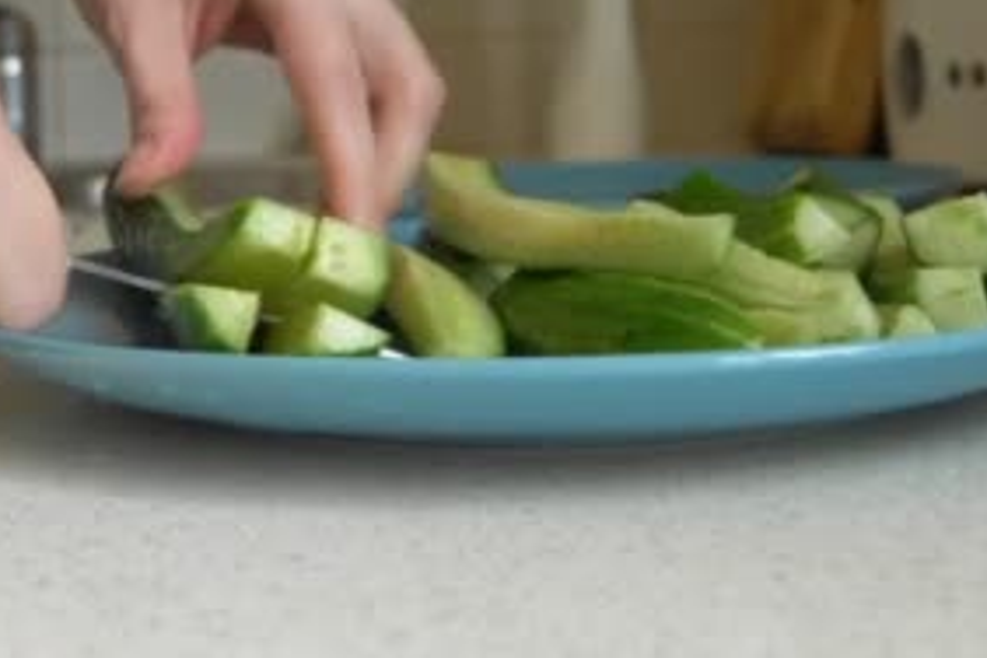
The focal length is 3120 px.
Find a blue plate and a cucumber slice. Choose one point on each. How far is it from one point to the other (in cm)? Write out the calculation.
Blue plate: at (582, 383), depth ~ 71.7 cm
Cucumber slice: at (561, 229), depth ~ 81.6 cm
Gap in the image plane ~ 3.0 cm
Depth gap = 81.6 - 71.7 = 9.9 cm
Straight-line distance = sqrt(gap in the image plane**2 + depth gap**2) = sqrt(3.0**2 + 9.9**2) = 10.3 cm
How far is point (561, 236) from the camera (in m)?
0.815
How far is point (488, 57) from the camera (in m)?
2.003
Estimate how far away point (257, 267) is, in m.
0.805
